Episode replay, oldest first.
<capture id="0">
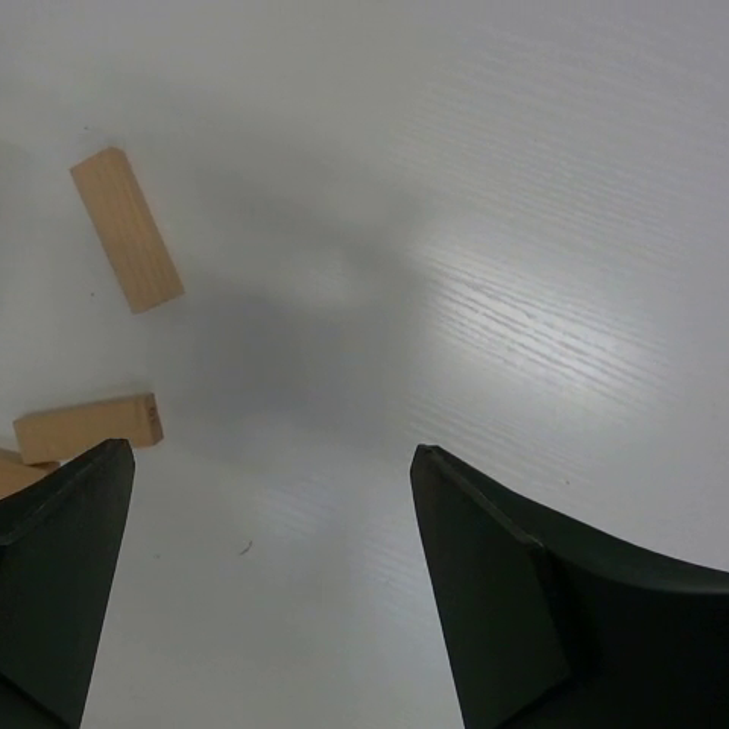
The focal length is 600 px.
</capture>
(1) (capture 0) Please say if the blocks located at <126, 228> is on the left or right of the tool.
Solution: left
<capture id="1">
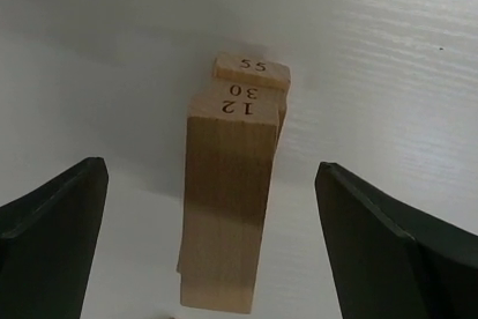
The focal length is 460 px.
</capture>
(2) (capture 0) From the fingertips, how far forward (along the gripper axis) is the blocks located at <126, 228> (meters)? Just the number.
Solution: 0.155
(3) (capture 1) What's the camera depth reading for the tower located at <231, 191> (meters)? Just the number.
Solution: 0.133
